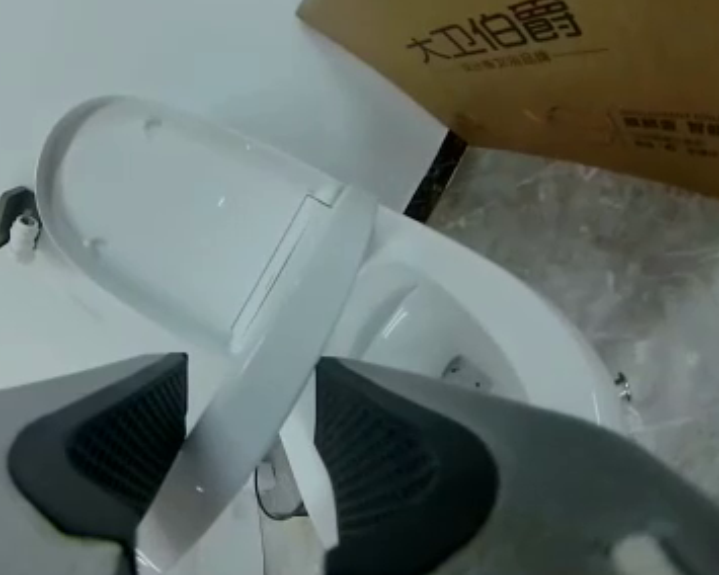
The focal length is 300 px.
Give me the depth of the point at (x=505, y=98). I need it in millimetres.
538 mm

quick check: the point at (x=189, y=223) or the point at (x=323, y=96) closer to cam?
the point at (x=189, y=223)

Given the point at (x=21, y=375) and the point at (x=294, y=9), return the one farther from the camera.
the point at (x=21, y=375)

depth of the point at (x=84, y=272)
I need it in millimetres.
400 mm

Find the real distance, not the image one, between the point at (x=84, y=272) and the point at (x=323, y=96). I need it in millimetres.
683 mm

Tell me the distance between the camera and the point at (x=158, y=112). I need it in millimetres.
372 mm

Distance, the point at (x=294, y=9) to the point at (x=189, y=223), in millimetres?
589 mm

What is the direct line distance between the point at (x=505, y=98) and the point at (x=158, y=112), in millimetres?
656 mm

